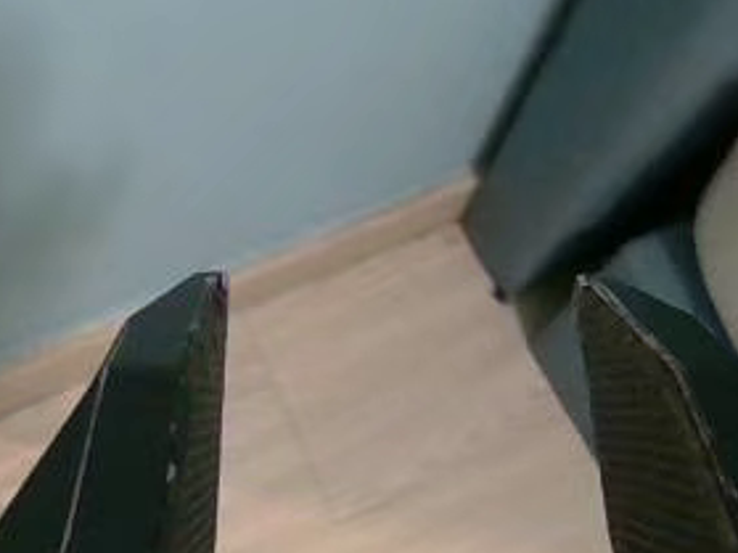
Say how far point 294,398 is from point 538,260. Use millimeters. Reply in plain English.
Going straight from point 294,398 to point 538,260 covers 218 millimeters.
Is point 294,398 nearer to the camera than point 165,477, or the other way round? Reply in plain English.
Point 165,477 and point 294,398 differ in depth, and the closer of them is point 165,477.
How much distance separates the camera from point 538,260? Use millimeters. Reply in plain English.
The scene depth at point 538,260 is 855 millimeters.
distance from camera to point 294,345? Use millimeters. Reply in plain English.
By my estimate, point 294,345 is 854 millimeters from the camera.
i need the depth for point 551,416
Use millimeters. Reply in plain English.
Point 551,416 sits 883 millimeters from the camera.
